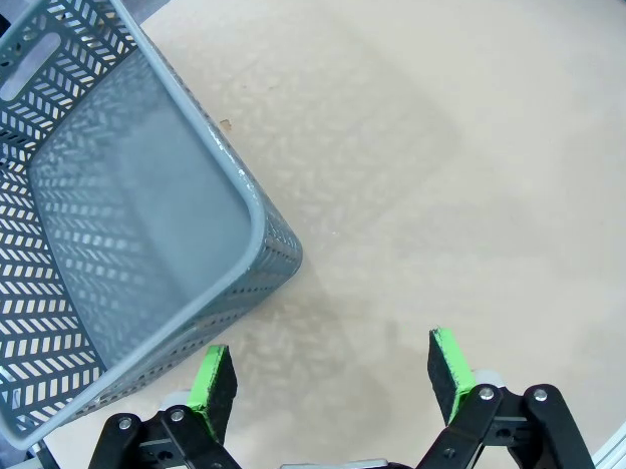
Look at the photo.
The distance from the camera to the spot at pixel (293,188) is 10.2 in.
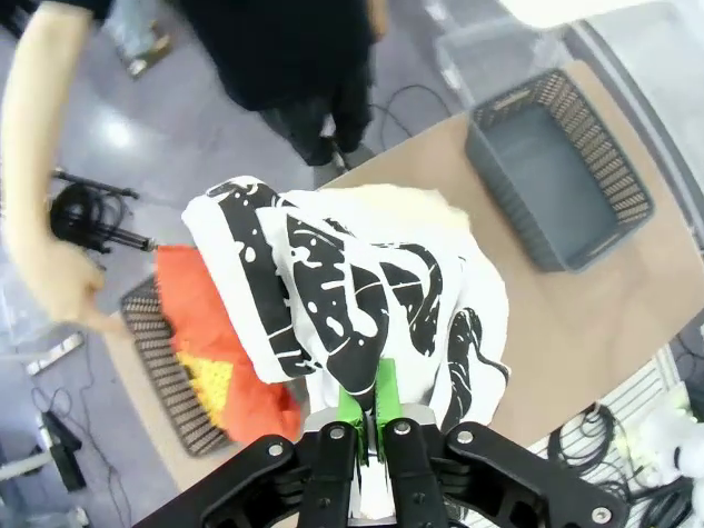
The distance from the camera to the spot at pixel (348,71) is 32.0 in.
